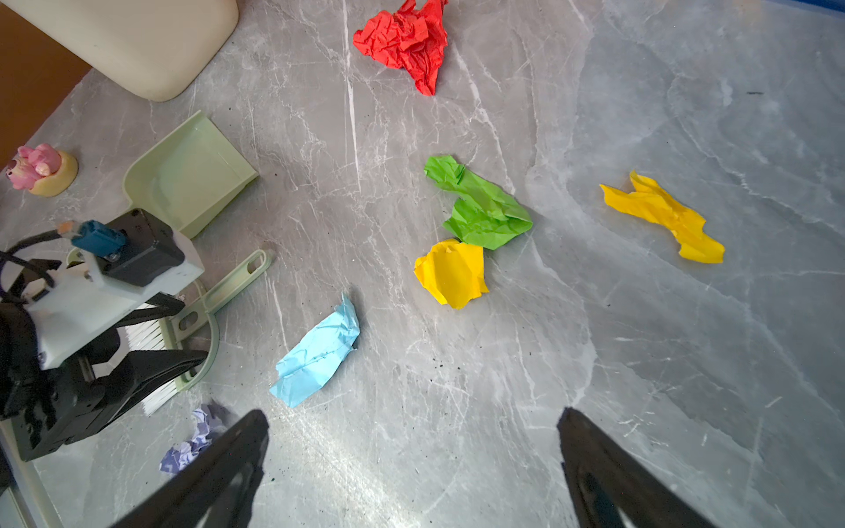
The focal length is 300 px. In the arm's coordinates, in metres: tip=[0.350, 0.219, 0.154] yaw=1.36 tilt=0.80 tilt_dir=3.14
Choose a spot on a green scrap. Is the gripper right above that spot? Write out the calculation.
Green scrap: at (488, 218)
Spot straight below the gripper: (447, 385)
Offset right in the picture ≈ 0.040 m
Offset up in the picture ≈ 0.121 m
Picture right, in the arm's axes = (cos(yaw), sin(yaw)) = (cos(1.36), sin(1.36)) = (0.209, 0.978)
Picture up, in the arm's axes = (-sin(yaw), cos(yaw)) = (-0.978, 0.209)
Move = offset right × picture right + offset up × picture up = 0.040 × (0.209, 0.978) + 0.121 × (-0.978, 0.209) = (-0.110, 0.064) m
New position = tip + move = (0.350, 0.219) + (-0.110, 0.064) = (0.240, 0.283) m
Distance to move = √((-0.110)² + 0.064²) = 0.127 m
Lined up (within 0.02 m)? 0.127 ≥ 0.02, so no
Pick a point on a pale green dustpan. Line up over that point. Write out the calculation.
Pale green dustpan: at (192, 173)
Spot straight below the gripper: (447, 385)
Offset right in the picture ≈ -0.283 m
Offset up in the picture ≈ 0.207 m
Picture right, in the arm's axes = (cos(yaw), sin(yaw)) = (cos(1.36), sin(1.36)) = (0.209, 0.978)
Picture up, in the arm's axes = (-sin(yaw), cos(yaw)) = (-0.978, 0.209)
Move = offset right × picture right + offset up × picture up = -0.283 × (0.209, 0.978) + 0.207 × (-0.978, 0.209) = (-0.262, -0.234) m
New position = tip + move = (0.350, 0.219) + (-0.262, -0.234) = (0.088, -0.015) m
Distance to move = √((-0.262)² + (-0.234)²) = 0.351 m
Already lined up (within 0.02 m)? 0.351 ≥ 0.02, so no
